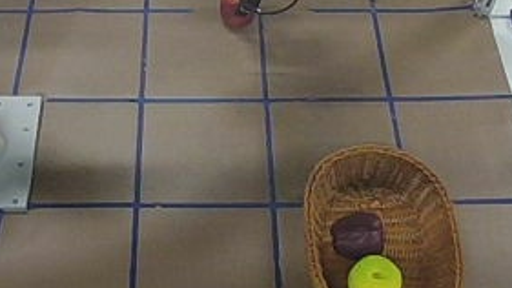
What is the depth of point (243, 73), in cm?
133.7
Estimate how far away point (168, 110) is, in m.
1.291
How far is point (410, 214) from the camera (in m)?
1.149
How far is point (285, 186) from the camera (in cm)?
120.0
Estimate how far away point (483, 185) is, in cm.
119.4
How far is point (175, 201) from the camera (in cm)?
118.6
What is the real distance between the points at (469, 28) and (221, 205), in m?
0.673
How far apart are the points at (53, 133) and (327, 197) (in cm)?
52.1
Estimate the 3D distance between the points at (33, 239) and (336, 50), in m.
0.712
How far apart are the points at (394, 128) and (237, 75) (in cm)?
32.1
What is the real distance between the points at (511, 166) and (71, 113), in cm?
82.0
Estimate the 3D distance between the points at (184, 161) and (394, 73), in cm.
46.4
